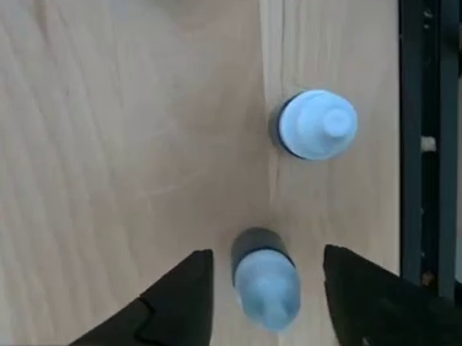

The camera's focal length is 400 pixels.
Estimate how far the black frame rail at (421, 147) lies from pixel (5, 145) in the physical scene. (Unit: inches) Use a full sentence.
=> The straight-line distance between pixel (5, 145) and the black frame rail at (421, 147) is 5.5 in.
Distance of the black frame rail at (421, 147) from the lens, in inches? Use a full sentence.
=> The black frame rail at (421, 147) sits 5.4 in from the camera.
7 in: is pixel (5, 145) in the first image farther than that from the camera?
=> No
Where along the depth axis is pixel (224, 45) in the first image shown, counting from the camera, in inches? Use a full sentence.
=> The depth of pixel (224, 45) in the first image shown is 5.1 in.
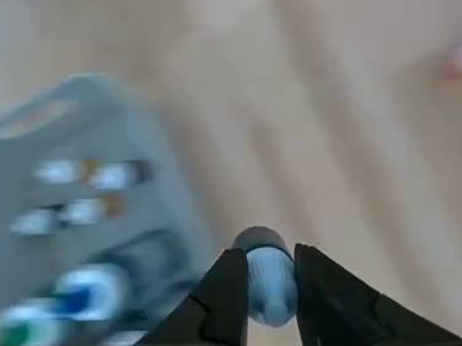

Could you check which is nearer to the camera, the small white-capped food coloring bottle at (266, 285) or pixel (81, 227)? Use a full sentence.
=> Looking at the small white-capped food coloring bottle at (266, 285) and pixel (81, 227), the camera sits closer to the small white-capped food coloring bottle at (266, 285).
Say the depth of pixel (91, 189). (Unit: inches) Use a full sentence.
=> From the viewpoint of this photo, pixel (91, 189) is 11.8 in away.
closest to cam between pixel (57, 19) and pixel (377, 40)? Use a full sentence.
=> From the camera's viewpoint, the closer of pixel (57, 19) and pixel (377, 40) is pixel (377, 40).
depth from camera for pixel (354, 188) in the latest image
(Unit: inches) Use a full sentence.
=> Pixel (354, 188) in the latest image is at a depth of 10.4 in.
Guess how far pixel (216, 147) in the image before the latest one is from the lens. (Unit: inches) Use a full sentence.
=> The photo places pixel (216, 147) in the image before the latest one at a depth of 5.2 in.
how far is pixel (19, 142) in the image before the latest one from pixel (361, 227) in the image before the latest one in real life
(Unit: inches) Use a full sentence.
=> A straight line from pixel (361, 227) in the image before the latest one to pixel (19, 142) in the image before the latest one would be 4.7 in long.
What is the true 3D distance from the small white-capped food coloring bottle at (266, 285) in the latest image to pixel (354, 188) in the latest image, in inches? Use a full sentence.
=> The small white-capped food coloring bottle at (266, 285) in the latest image and pixel (354, 188) in the latest image sit about 7.4 in from each other.
